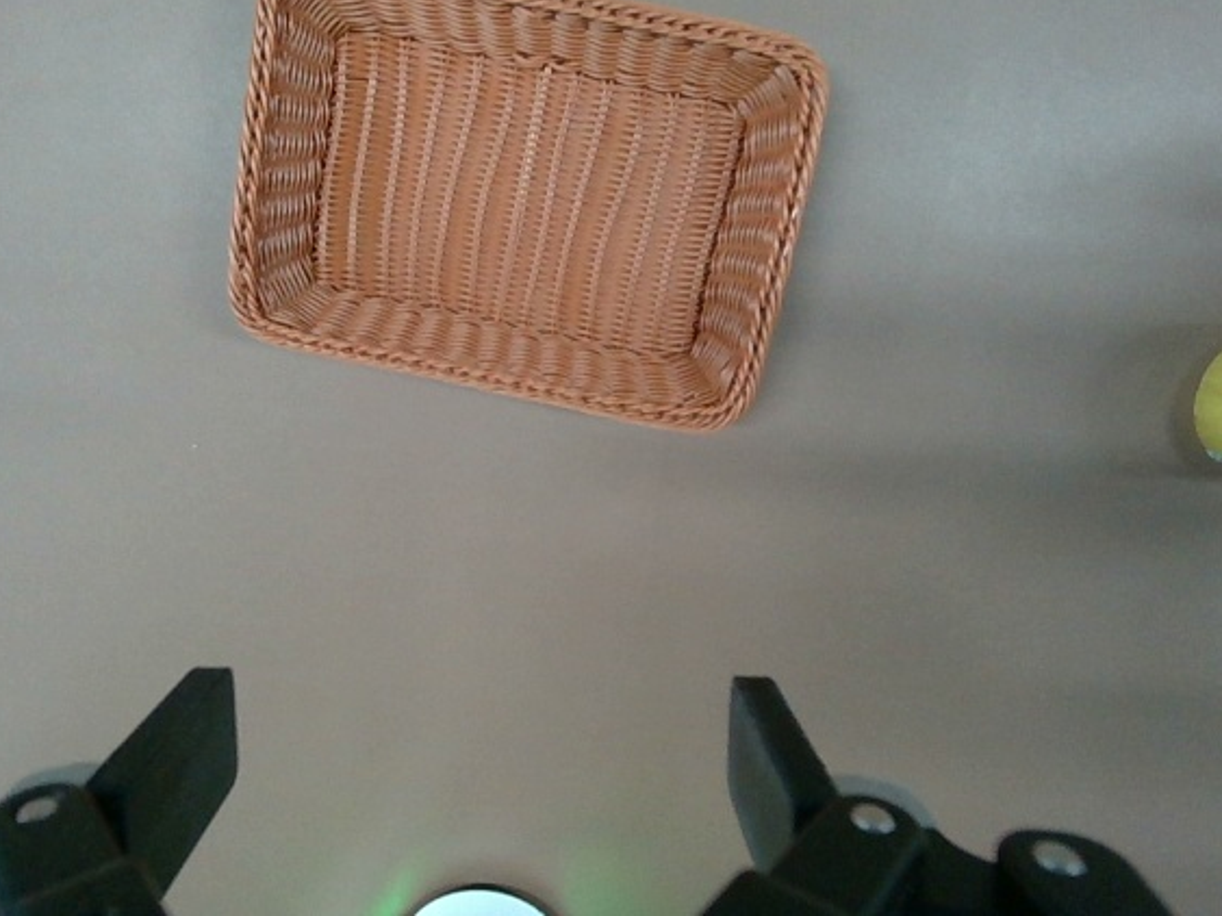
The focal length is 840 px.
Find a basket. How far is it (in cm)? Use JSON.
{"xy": [522, 187], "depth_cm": 57.3}
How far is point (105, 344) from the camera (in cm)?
61.3
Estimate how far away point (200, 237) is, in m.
0.593
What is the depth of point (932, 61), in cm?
54.9
